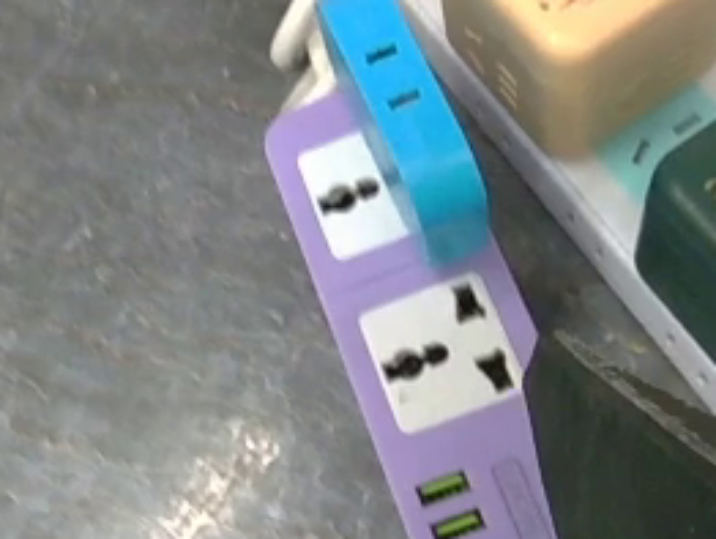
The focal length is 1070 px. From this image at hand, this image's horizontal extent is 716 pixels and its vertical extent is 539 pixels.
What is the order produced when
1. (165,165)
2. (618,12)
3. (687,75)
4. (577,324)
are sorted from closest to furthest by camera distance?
(618,12)
(687,75)
(577,324)
(165,165)

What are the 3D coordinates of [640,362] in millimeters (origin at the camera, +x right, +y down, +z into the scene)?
(76, 25, 303)

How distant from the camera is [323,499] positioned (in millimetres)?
302

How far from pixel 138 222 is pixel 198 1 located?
0.274 ft

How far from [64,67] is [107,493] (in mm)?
149

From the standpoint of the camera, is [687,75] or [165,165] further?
[165,165]

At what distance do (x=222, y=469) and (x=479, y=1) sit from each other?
0.15 meters

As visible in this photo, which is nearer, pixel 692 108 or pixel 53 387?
pixel 692 108

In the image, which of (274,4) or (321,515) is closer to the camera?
(321,515)

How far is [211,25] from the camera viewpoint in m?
0.36

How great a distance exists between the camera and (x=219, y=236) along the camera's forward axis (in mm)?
333

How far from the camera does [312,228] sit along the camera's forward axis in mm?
292

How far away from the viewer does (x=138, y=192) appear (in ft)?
1.12

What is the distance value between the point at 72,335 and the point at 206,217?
0.06 meters

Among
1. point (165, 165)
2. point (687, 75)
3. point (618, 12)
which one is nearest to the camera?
point (618, 12)

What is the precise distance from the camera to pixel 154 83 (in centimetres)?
35.5

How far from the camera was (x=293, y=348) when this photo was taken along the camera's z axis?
12.52 inches

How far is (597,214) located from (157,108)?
0.491ft

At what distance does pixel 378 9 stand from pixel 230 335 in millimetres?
119

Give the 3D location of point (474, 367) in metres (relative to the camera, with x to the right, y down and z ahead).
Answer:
(0.028, 0.024, 0.275)

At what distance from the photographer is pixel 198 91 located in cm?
35.1

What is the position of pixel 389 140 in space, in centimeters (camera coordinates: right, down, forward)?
(0.6, -2.8, 23.5)

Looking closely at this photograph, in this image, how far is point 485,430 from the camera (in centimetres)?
27.0
